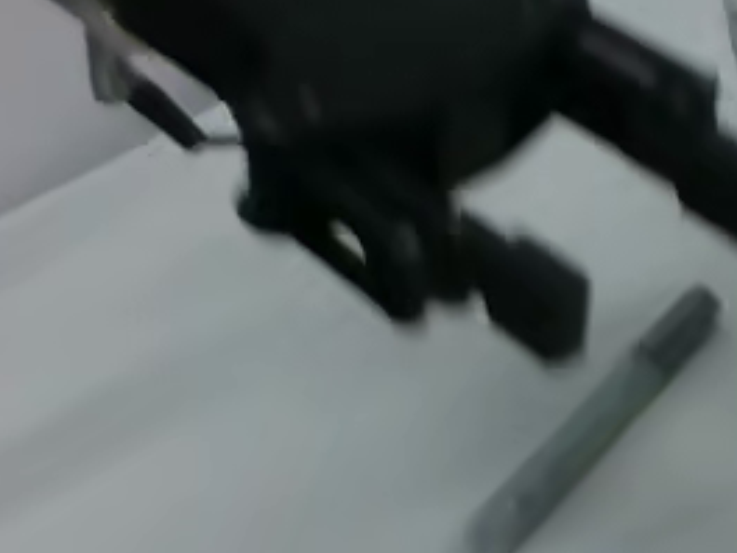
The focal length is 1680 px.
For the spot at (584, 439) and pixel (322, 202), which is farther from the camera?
the spot at (584, 439)
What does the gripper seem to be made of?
It seems to be made of dark plastic or metal.
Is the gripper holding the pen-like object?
No, the pen-like object is lying on the surface.
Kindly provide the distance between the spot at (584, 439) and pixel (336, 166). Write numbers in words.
sixteen centimetres
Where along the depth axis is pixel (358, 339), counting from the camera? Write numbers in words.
sixty-one centimetres
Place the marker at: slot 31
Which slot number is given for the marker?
Slot 31
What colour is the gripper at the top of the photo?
Black
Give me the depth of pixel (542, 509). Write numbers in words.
forty-seven centimetres
